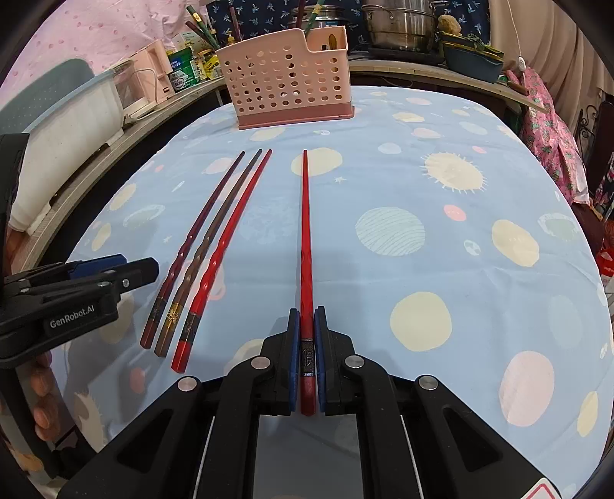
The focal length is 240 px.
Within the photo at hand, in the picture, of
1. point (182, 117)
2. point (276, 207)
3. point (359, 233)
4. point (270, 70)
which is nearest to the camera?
point (359, 233)

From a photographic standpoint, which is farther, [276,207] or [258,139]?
[258,139]

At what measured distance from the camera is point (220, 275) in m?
0.16

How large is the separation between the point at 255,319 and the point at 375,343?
0.07 m

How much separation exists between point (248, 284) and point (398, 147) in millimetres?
205

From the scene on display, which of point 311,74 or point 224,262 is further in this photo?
point 311,74

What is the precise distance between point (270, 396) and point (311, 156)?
0.741ft

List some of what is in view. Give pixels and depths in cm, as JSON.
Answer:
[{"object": "planet-print tablecloth", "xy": [441, 250], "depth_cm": 13.9}]

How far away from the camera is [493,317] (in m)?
0.10

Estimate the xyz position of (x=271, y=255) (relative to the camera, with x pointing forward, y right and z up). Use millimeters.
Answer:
(161, -25, 1)

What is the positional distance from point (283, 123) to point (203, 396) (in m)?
0.35

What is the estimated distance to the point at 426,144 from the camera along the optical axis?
221 millimetres

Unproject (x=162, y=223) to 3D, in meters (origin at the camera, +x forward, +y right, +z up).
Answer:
(0.212, -0.152, 0.035)

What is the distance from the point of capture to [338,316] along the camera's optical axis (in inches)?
4.99

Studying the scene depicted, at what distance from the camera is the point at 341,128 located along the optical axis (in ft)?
0.88

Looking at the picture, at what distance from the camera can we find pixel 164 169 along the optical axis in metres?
0.30

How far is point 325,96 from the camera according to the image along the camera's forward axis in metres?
0.27

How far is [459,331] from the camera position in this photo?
106 millimetres
